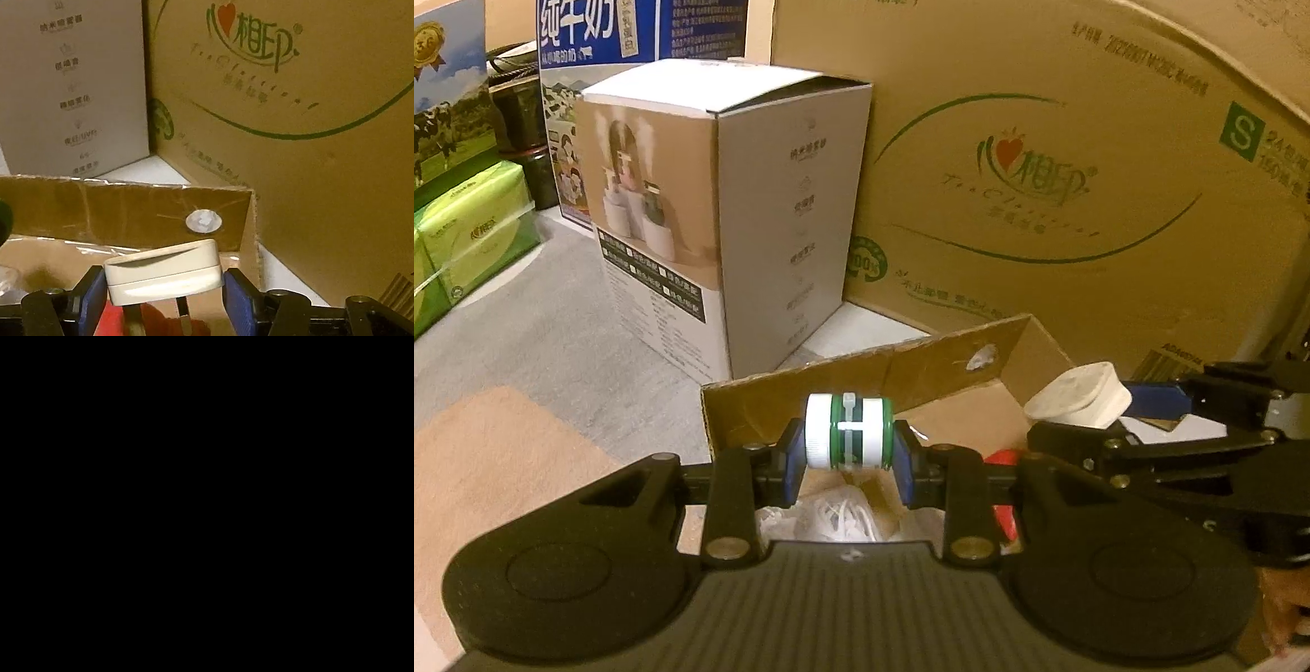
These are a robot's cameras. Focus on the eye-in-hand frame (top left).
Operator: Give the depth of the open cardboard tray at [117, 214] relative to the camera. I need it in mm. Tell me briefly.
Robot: Depth: 244 mm.
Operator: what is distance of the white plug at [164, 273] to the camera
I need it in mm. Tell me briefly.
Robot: Estimated at 125 mm.
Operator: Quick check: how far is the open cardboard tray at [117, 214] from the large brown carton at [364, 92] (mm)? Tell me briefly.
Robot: It's about 172 mm.
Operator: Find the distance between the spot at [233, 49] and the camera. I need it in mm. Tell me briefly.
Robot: About 215 mm from the camera.
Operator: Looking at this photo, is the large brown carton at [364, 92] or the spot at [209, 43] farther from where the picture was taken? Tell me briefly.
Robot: The spot at [209, 43] is deeper.
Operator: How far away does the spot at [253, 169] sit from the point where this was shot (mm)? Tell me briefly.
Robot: Roughly 247 mm.
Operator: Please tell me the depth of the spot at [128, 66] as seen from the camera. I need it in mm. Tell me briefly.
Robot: The spot at [128, 66] sits about 285 mm away.
